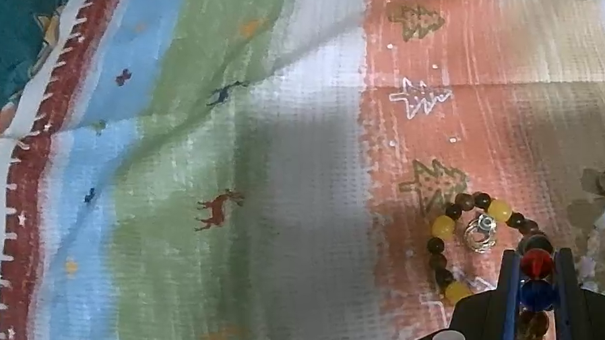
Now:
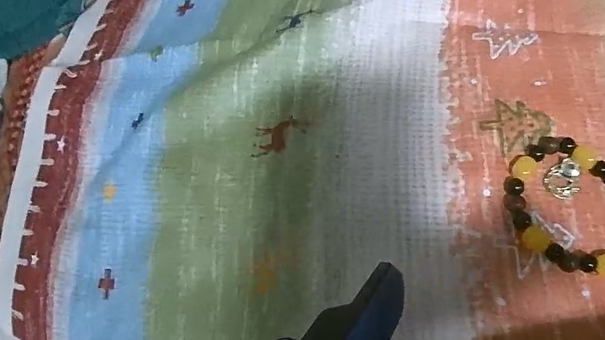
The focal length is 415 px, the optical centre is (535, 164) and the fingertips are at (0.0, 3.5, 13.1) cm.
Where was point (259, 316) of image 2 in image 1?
out of view
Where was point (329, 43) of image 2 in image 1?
[256, 115]
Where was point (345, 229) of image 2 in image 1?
[285, 298]
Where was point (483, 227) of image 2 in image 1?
[409, 286]
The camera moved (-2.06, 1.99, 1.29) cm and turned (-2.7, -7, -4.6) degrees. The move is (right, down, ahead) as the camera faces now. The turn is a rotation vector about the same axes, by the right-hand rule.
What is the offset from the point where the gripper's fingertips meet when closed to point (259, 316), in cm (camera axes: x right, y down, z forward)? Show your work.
In image 1: out of view, so can't triangulate
Depth ≈ 16.0 cm
Right of the camera ≈ -13.5 cm
Down from the camera ≈ 7.4 cm
From the fingertips = (right, down, depth) − fingertips = (-13.5, 7.4, 16.0) − (0.0, 3.5, 13.1) = (-13.5, 3.9, 2.9) cm
Would closing now pinch that exact spot? no
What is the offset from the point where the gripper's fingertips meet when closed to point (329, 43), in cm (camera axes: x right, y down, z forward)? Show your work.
In image 1: (256, 115)
Lens distortion: too large to triangulate
Depth ≈ 23.0 cm
Right of the camera ≈ -12.9 cm
Down from the camera ≈ -7.6 cm
From the fingertips = (right, down, depth) − fingertips = (-12.9, -7.6, 23.0) − (0.0, 3.5, 13.1) = (-12.9, -11.1, 9.9) cm
Would closing now pinch that exact spot? no
